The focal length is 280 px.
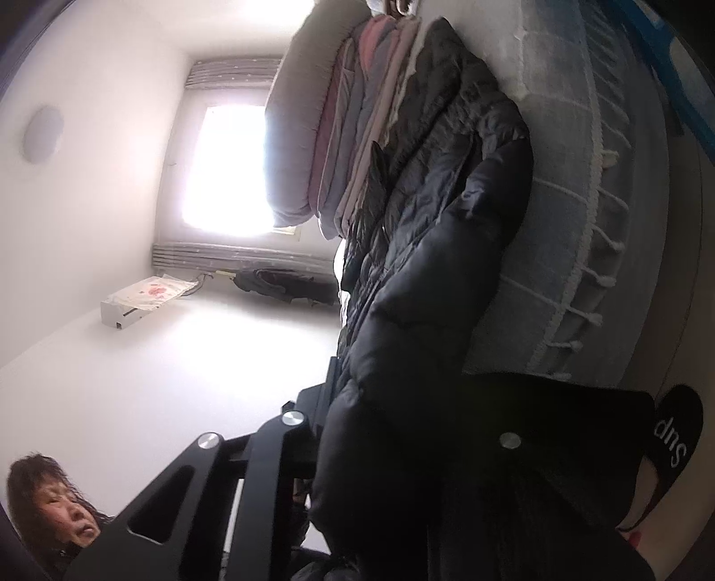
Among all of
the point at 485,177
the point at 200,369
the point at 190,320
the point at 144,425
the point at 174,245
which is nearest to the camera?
the point at 485,177

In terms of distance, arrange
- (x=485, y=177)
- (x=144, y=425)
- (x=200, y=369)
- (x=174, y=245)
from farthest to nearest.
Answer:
(x=174, y=245)
(x=200, y=369)
(x=144, y=425)
(x=485, y=177)

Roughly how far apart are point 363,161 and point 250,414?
4.226 feet

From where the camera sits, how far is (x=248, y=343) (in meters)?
1.93

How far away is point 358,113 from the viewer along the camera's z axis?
747mm

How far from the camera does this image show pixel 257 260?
8.604 ft

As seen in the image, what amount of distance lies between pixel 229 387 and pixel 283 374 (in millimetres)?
375

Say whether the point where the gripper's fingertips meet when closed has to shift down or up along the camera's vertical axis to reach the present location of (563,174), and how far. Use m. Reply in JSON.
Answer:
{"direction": "up", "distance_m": 0.116}

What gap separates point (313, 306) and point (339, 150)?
209.9 centimetres

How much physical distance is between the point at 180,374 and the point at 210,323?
739mm

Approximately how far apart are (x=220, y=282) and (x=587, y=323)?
3.04 metres

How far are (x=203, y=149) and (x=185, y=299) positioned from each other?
1.62 metres

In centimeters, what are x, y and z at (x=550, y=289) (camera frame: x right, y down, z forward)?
(12.2, -0.7, 14.6)

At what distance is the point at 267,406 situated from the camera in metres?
1.38

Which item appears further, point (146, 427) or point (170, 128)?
point (170, 128)

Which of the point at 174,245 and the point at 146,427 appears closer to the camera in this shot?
the point at 146,427

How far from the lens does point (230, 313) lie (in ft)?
7.53

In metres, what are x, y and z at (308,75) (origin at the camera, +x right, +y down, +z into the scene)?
(-0.154, -0.685, 0.626)

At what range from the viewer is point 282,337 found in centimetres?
214.9

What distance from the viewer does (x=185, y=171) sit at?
2340mm

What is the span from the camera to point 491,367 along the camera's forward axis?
17.7cm

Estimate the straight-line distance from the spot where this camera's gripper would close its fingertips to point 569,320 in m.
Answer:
0.14

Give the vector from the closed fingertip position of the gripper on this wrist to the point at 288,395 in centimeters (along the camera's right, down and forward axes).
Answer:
(-41.5, 52.5, 138.8)

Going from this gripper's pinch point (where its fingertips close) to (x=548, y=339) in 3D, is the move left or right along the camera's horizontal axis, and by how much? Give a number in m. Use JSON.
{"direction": "right", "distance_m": 0.126}

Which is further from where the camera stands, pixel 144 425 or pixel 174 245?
pixel 174 245

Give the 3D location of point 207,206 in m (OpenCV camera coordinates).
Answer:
(-1.600, -0.990, 2.485)

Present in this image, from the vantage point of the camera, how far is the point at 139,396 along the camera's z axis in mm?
1057
